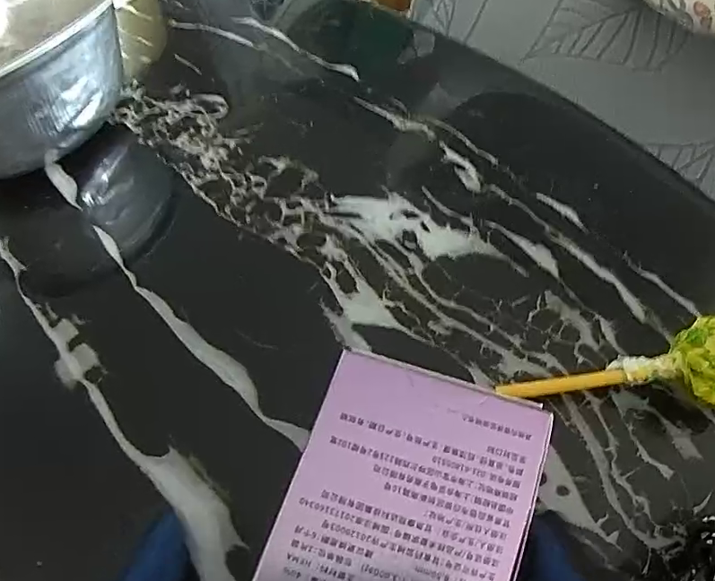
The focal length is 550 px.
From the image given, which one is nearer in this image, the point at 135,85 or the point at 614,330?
the point at 614,330

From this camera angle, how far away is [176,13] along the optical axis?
0.250 meters

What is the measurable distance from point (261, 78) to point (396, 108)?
57 millimetres

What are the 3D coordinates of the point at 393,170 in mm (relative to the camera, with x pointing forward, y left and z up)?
(180, -12, 40)

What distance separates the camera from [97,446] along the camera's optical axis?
124mm

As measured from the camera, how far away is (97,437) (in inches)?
4.94

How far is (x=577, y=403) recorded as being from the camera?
13.4cm

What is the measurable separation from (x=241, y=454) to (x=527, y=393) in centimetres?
7.2

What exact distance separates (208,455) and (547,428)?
0.260ft

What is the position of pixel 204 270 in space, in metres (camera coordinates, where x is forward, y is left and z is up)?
(0.155, 0.044, 0.006)

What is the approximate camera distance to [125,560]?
0.085m

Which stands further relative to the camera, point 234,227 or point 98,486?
point 234,227

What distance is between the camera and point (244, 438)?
0.416ft

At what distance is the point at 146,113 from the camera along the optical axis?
0.199 m

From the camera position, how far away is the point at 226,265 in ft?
0.511

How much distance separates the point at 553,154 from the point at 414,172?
0.055 meters

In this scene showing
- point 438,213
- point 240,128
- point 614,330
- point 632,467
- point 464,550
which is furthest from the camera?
point 240,128

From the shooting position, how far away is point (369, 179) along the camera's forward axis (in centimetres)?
17.7

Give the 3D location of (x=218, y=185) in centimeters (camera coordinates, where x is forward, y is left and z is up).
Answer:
(17.5, 4.5, 3.5)

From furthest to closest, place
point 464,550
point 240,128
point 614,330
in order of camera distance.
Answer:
point 240,128 > point 614,330 > point 464,550

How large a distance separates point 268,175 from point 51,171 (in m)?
0.086

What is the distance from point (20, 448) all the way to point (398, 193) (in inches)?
5.32

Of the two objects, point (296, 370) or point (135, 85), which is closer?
point (296, 370)
